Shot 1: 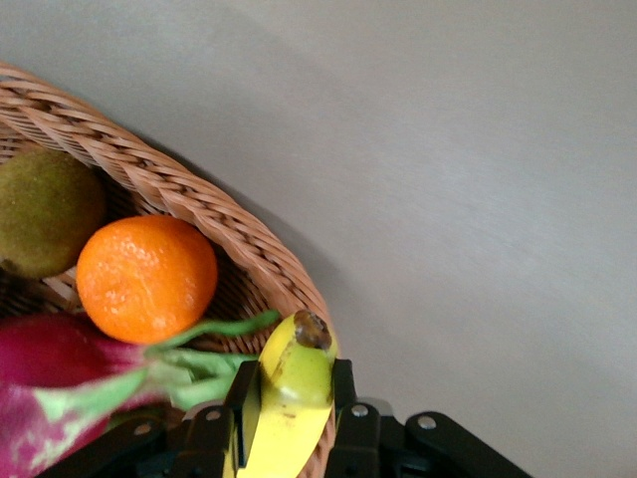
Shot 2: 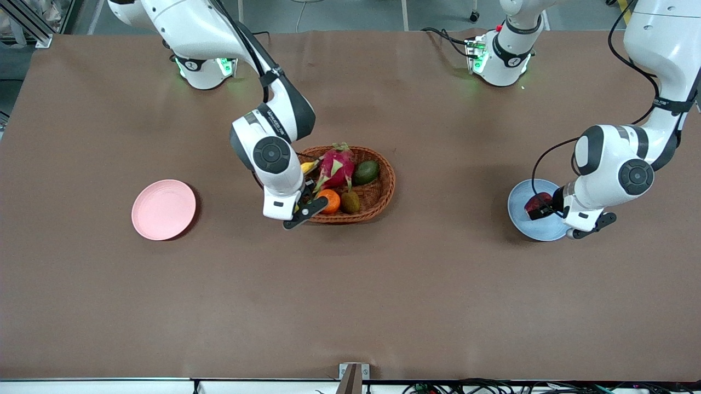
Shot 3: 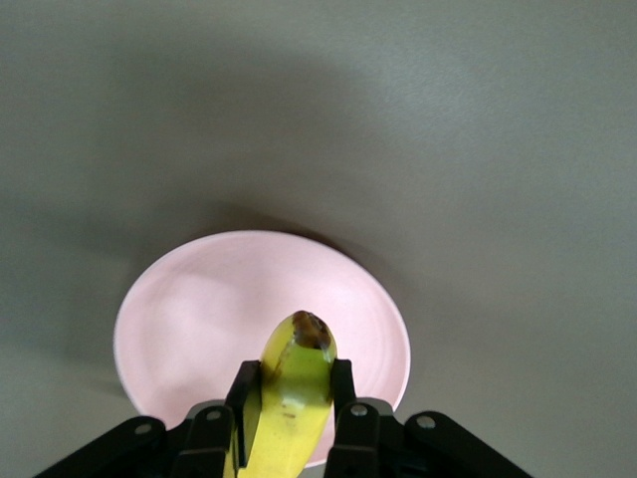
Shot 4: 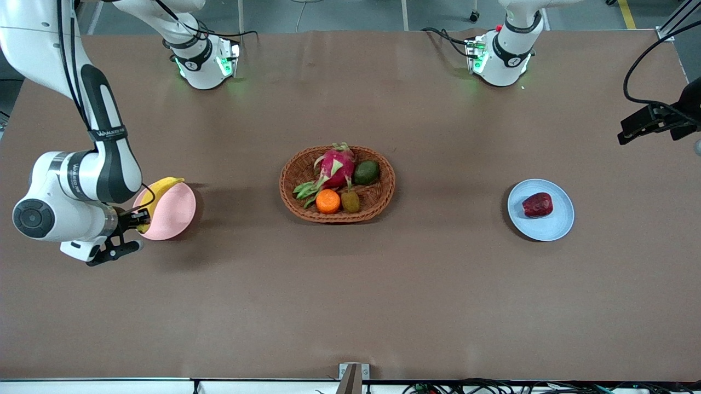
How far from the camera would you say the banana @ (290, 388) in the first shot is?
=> 14.4 centimetres
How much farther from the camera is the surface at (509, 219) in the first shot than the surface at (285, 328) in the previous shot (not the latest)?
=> 10.3 centimetres
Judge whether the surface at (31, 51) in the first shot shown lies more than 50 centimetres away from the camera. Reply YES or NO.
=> NO
